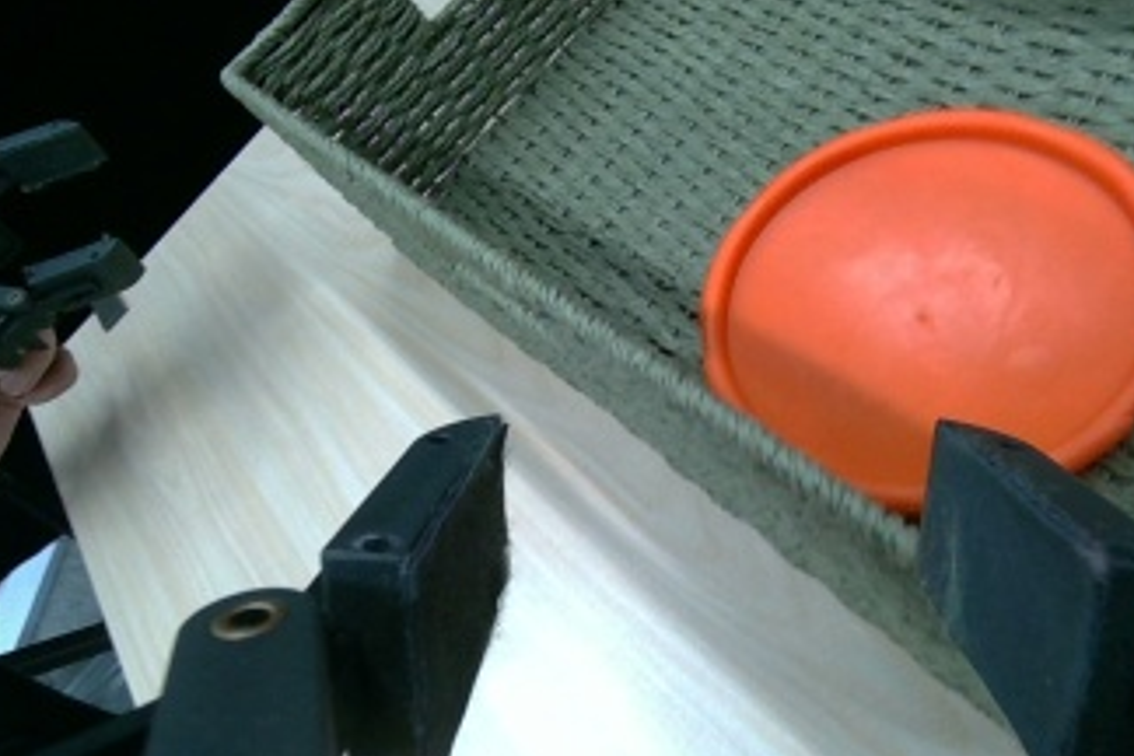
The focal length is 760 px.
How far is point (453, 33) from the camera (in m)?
0.375
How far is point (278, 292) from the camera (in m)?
0.461
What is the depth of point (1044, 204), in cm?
24.6
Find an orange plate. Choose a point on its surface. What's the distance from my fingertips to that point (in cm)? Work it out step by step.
Where the fingertips would meet: pixel (699, 457), depth ≈ 11.2 cm
Orange plate: pixel (953, 274), depth ≈ 24.9 cm
Forward = object depth - fingertip depth = 24.9 - 11.2 = 13.7 cm
Right of the fingertips ≈ 9.4 cm
Down from the fingertips ≈ -5.2 cm
Distance = sqrt(forward^2 + right^2 + down^2) = sqrt(13.7^2 + 9.4^2 + (-5.2)^2) = 17.4 cm
